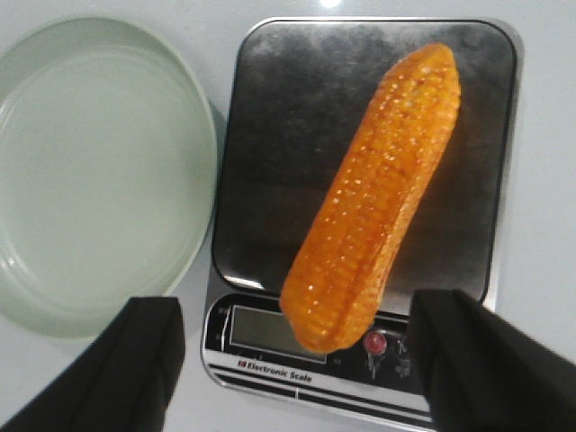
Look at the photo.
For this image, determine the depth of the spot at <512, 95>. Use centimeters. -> It's roughly 20.2 centimeters from the lens.
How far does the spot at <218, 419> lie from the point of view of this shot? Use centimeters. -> Approximately 26.9 centimeters.
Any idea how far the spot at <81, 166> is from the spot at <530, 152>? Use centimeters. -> That's roughly 26.9 centimeters.
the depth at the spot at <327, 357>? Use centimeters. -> Somewhere near 23.0 centimeters.
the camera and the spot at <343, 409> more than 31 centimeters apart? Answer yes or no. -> no
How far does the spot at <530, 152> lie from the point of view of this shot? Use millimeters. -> It's about 231 millimeters away.
